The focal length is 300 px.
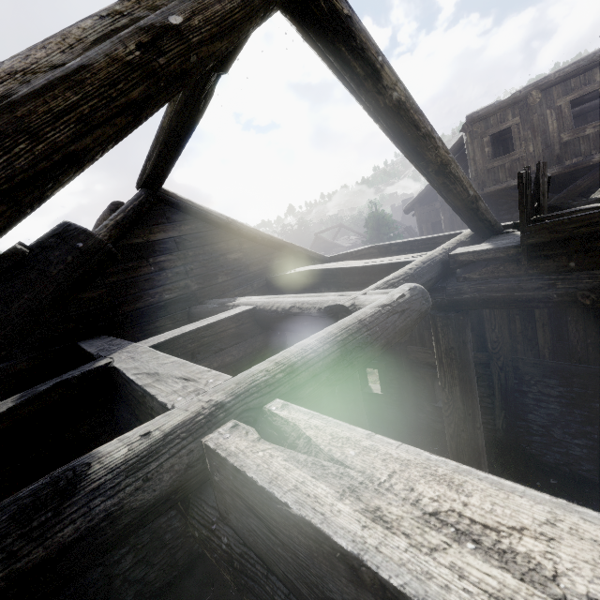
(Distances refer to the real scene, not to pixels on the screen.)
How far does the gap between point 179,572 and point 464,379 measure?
6.98 metres

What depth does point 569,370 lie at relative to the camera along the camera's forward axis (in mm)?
5918

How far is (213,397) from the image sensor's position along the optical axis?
1.61m

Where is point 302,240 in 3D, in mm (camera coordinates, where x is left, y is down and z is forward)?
(-529, -13432, 67688)

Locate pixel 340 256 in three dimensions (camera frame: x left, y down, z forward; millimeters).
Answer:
(-1184, -1266, 8711)

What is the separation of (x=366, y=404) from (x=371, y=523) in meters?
10.2

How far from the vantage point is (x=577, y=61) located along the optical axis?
31.8ft

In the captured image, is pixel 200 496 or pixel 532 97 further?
pixel 532 97

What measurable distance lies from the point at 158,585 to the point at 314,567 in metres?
7.67

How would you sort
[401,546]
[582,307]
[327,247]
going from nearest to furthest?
1. [401,546]
2. [582,307]
3. [327,247]

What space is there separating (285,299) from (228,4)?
284 centimetres

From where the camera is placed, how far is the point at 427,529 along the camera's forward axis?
735 mm

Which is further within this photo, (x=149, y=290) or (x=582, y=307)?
(x=149, y=290)

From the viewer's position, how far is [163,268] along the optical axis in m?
6.09

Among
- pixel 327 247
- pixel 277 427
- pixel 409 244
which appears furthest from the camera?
pixel 327 247

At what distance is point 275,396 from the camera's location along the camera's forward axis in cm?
174

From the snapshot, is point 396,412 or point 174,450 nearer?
point 174,450

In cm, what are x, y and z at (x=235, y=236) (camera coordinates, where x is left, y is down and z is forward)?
(156, -153, 727)

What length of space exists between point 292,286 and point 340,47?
454 cm

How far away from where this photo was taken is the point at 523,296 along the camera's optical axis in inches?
145

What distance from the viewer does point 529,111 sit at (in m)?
10.8

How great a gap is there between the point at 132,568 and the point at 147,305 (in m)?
4.98

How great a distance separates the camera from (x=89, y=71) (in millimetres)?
1269
